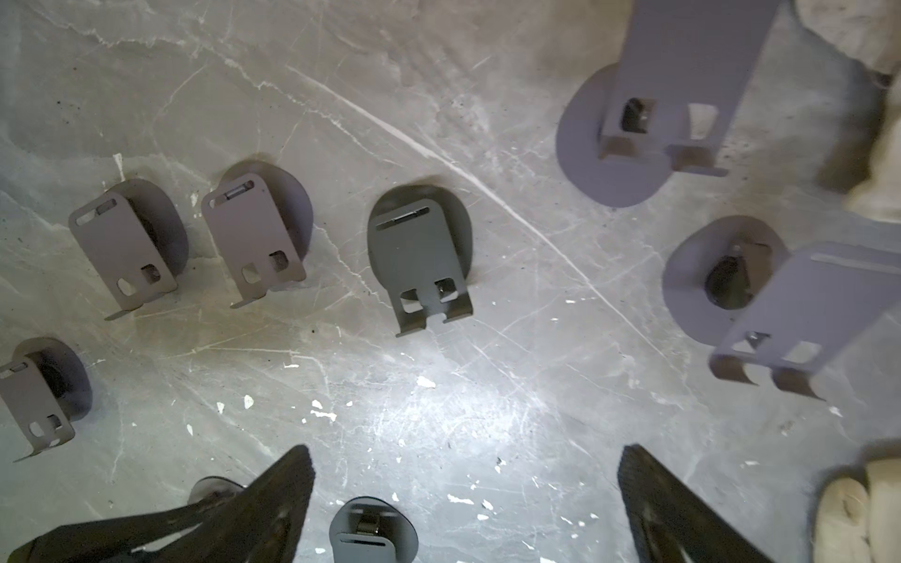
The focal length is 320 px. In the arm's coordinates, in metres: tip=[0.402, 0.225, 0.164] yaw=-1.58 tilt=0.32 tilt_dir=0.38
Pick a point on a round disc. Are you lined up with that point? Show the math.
Round disc: at (617, 182)
Going straight down, the gripper lands at: (487, 317)
Error right in the image: about 0.089 m
Error up in the image: about 0.095 m
Image right, in the arm's axes = (cos(yaw), sin(yaw)) = (cos(-1.58), sin(-1.58)) = (-0.009, -1.000)
Image up, in the arm's axes = (-sin(yaw), cos(yaw)) = (1.000, -0.009)
Move = error right * image right + error up * image up = 0.089 * (-0.009, -1.000) + 0.095 * (1.000, -0.009) = (0.094, -0.090) m
Goal = tip + move = (0.402, 0.225) + (0.094, -0.090) = (0.496, 0.135) m
Distance to move = sqrt(0.094^2 + (-0.090)^2) = 0.130 m
Lined up (within 0.02 m)? 0.130 >= 0.02, so no
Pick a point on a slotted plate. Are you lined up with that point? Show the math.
Slotted plate: at (242, 216)
Going straight down, the gripper lands at: (487, 317)
Error right in the image: about -0.184 m
Error up in the image: about 0.071 m
Image right, in the arm's axes = (cos(yaw), sin(yaw)) = (cos(-1.58), sin(-1.58)) = (-0.009, -1.000)
Image up, in the arm's axes = (-sin(yaw), cos(yaw)) = (1.000, -0.009)
Move = error right * image right + error up * image up = -0.184 * (-0.009, -1.000) + 0.071 * (1.000, -0.009) = (0.073, 0.183) m
Goal = tip + move = (0.402, 0.225) + (0.073, 0.183) = (0.475, 0.408) m
Distance to move = sqrt(0.073^2 + 0.183^2) = 0.197 m
Lined up (within 0.02 m)? 0.197 >= 0.02, so no
